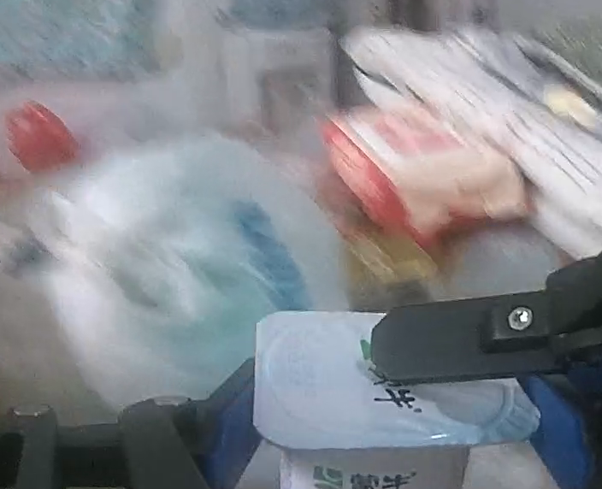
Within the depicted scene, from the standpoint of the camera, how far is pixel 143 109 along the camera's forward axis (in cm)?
182.2

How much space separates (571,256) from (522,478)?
0.215 metres

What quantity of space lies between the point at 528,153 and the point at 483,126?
0.055 meters

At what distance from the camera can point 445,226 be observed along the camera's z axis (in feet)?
1.522

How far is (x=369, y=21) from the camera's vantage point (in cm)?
176.4

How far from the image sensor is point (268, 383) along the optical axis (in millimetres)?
132

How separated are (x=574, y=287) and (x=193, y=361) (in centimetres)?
19.4

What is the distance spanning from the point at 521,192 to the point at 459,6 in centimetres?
148.9

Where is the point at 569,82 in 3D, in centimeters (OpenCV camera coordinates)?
(30.5, -18.7, 67.3)

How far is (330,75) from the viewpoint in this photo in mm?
1757

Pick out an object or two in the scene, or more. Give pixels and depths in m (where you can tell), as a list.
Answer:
- white yogurt cup (377,458)
- white plastic bag (185,263): 0.290 m

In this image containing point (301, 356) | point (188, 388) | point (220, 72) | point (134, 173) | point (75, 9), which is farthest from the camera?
point (220, 72)

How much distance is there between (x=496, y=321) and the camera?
105 mm

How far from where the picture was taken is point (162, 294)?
27.1 centimetres

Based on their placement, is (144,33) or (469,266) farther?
(144,33)

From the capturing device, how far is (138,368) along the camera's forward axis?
0.250 meters

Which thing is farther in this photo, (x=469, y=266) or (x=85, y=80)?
(x=85, y=80)

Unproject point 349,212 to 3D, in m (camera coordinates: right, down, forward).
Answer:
(0.040, -0.027, 0.533)
